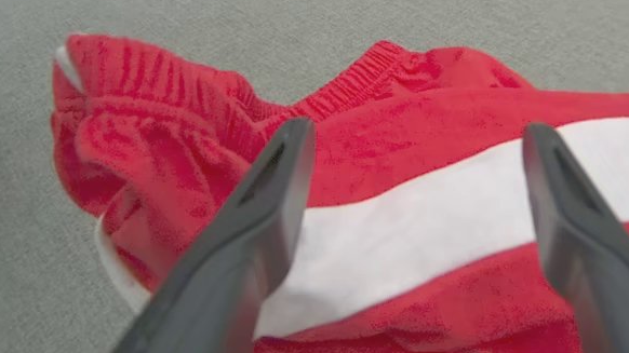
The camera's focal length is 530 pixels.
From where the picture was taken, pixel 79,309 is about 21 cm away.
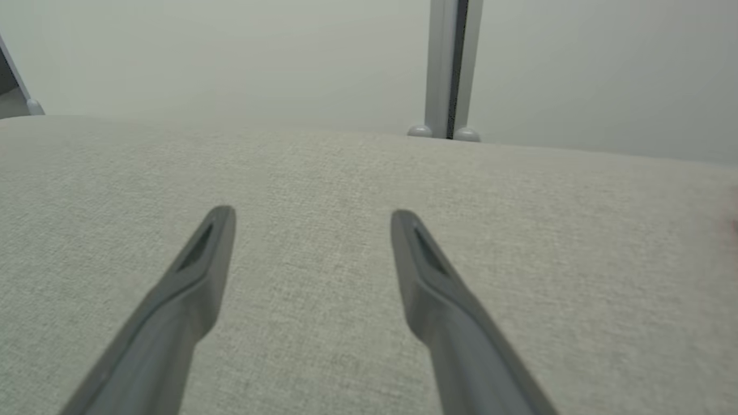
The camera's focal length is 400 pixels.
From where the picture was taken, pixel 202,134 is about 37 cm away.
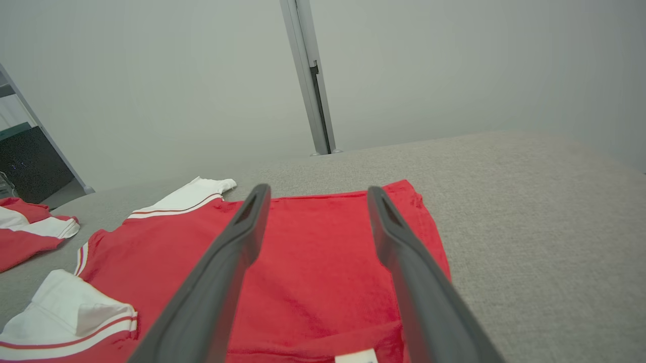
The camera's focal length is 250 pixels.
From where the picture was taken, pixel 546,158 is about 31 cm away.
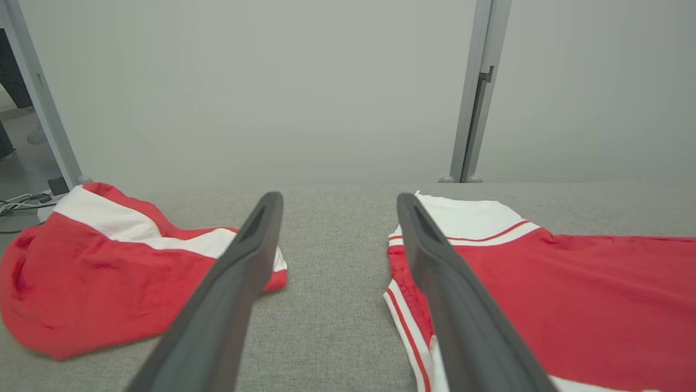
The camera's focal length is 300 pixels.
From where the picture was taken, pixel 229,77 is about 64 cm away.
